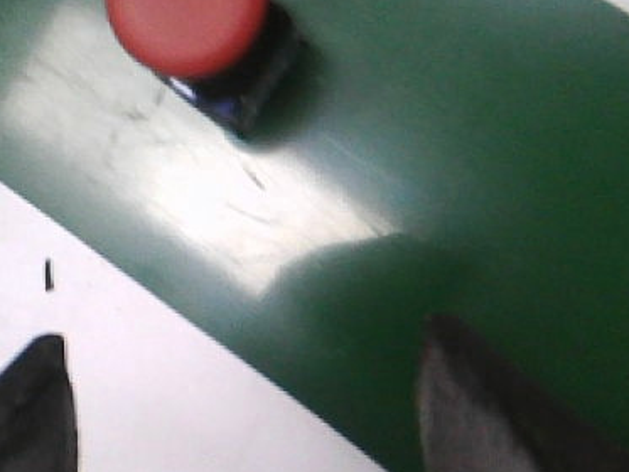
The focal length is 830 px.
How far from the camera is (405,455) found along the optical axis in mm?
248

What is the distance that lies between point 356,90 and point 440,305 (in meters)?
0.068

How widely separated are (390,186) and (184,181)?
0.206 feet

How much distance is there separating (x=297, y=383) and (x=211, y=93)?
0.102 m

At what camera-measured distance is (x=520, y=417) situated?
0.090 meters

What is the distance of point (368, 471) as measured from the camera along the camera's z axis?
319 millimetres

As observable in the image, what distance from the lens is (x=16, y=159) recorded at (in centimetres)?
25.7

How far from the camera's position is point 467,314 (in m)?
0.248

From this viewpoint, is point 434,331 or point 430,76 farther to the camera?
point 430,76

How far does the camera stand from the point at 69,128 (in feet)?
0.842

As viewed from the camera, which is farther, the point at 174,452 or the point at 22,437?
the point at 174,452

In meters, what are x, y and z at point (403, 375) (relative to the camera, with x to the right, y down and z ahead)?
(0.025, 0.040, 0.248)

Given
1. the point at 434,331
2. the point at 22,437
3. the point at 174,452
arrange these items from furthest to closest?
the point at 174,452
the point at 434,331
the point at 22,437

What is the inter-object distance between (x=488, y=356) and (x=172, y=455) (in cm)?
24.1

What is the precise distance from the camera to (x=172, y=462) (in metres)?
0.323

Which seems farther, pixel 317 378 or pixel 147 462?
pixel 147 462

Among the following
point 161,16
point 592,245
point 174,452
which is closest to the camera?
point 161,16

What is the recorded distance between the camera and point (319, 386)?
0.819ft

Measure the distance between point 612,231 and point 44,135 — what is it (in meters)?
0.173

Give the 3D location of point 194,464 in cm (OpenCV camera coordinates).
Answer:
(-4.6, 8.6, 32.2)

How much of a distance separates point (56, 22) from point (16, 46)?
0.050ft

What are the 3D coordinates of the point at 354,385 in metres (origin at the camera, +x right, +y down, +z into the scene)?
(0.011, 0.043, 0.249)

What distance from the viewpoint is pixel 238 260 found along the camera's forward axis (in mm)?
252
